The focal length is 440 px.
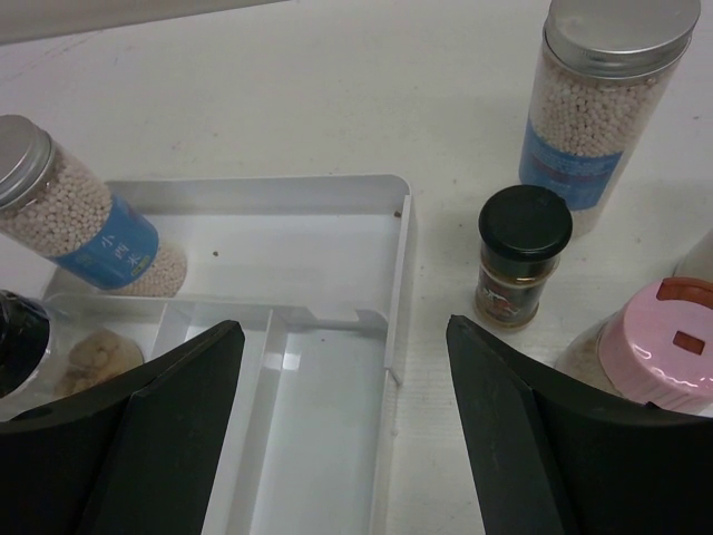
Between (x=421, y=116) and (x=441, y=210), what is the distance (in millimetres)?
99

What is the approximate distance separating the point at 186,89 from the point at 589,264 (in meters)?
0.424

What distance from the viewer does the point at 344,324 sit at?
0.293m

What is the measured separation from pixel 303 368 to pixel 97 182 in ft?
0.575

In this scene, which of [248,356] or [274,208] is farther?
[274,208]

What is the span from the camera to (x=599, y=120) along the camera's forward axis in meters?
0.204

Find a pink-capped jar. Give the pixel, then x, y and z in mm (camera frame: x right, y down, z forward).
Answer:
(668,347), at (115, 28, 160)

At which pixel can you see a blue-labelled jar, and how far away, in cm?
(608, 100), 19.4 cm

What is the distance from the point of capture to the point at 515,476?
8.6 cm

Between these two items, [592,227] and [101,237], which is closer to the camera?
[101,237]

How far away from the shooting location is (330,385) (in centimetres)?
28.5

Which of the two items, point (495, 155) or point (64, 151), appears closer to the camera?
point (64, 151)

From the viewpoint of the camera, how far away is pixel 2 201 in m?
0.221

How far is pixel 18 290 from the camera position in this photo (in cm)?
38.5

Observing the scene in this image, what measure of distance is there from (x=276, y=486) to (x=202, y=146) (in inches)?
12.21

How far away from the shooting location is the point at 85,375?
27.1 centimetres

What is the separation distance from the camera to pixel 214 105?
1.452 ft

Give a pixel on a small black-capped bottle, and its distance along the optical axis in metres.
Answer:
[520, 262], 0.195 metres

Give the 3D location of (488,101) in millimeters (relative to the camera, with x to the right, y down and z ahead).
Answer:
(110, -144, 370)

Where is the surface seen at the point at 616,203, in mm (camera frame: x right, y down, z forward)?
(182, -48, 306)
